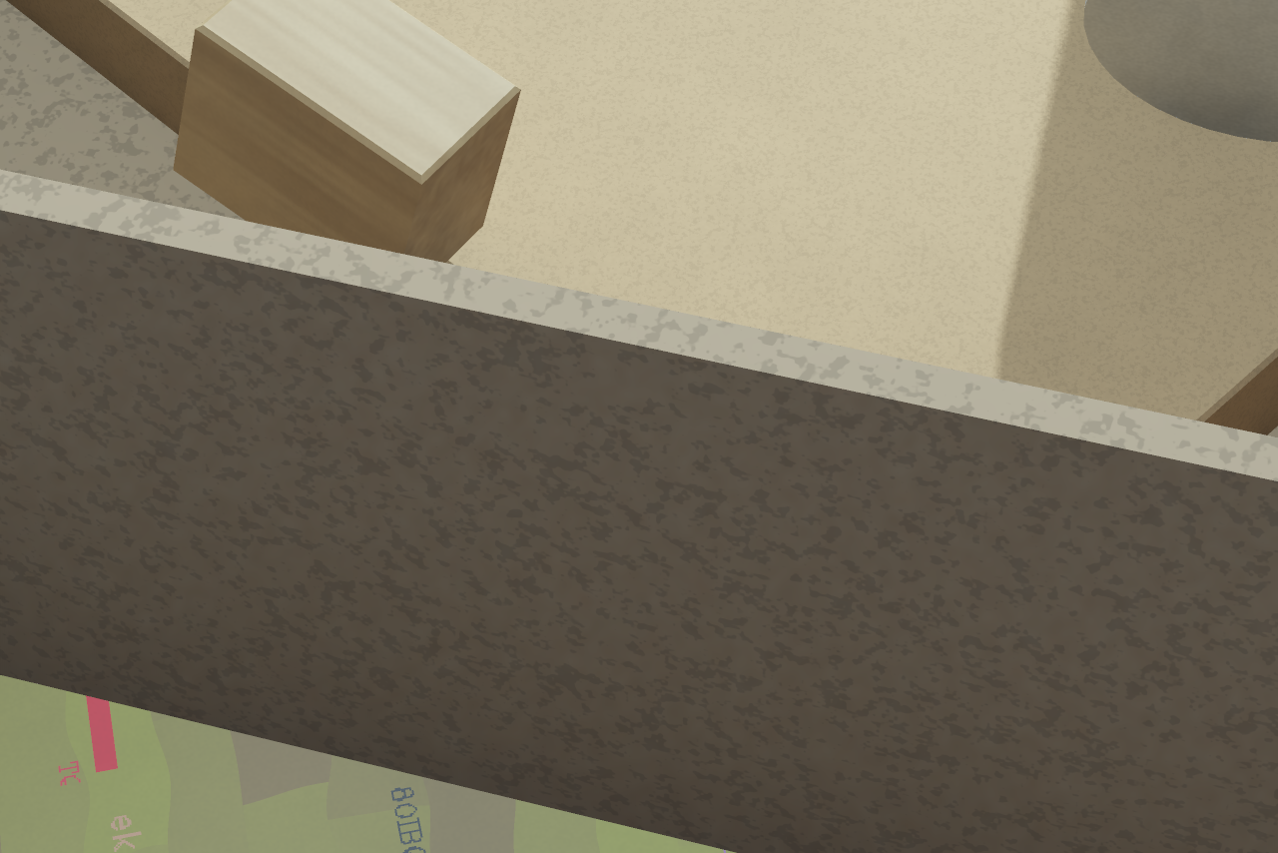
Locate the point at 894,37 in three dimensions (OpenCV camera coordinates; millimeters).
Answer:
(46, -69, 601)

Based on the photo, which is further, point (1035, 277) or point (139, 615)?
point (1035, 277)

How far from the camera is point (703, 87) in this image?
59.5 cm

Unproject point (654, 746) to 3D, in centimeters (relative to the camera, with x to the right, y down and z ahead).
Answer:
(0.2, 4.9, 51.1)

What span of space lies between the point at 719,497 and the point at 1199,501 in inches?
2.64

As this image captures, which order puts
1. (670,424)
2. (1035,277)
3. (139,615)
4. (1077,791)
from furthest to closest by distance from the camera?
(1035,277), (139,615), (1077,791), (670,424)

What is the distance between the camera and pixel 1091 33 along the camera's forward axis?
0.57 meters

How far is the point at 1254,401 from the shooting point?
0.56 meters

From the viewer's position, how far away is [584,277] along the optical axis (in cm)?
56.8

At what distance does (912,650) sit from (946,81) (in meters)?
0.15

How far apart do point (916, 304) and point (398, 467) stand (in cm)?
12.2

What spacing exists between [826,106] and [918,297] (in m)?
0.05

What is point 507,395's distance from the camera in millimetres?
454

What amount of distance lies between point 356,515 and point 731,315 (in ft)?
0.33

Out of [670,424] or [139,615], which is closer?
[670,424]

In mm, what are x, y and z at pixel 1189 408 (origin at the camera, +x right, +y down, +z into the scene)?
(89, -3, 547)

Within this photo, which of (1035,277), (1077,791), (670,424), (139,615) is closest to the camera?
(670,424)

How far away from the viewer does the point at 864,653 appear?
1.563ft

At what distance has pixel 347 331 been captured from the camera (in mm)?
453

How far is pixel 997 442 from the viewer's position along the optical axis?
0.43m

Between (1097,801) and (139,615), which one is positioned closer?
(1097,801)

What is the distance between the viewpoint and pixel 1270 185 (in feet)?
1.89

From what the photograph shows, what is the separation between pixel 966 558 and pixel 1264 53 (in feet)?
0.48
